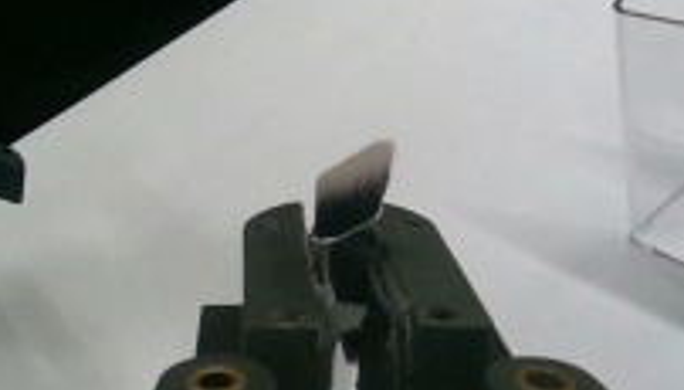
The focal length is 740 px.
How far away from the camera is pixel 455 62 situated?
0.428m

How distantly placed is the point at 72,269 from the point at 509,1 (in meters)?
0.299

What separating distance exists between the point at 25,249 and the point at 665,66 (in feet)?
1.118

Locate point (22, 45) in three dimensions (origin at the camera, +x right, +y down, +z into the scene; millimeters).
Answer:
(-525, -244, 1168)

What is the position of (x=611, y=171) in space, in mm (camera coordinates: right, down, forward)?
(113, -10, 329)

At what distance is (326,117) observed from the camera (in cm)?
42.4

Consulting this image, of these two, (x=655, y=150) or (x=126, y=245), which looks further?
(x=126, y=245)

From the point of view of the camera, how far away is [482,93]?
1.307ft

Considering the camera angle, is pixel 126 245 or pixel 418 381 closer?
pixel 418 381

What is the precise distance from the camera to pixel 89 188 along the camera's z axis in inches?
17.37

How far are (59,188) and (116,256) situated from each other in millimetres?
97

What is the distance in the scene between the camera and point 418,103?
1.339ft

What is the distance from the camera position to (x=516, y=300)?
0.949 feet

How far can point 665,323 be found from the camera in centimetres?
26.5

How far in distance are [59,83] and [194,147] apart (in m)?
0.891

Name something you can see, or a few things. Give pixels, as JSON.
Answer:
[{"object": "brush", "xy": [350, 191]}]

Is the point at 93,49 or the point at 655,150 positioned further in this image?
the point at 93,49

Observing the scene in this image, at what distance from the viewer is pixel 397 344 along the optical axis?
0.080m
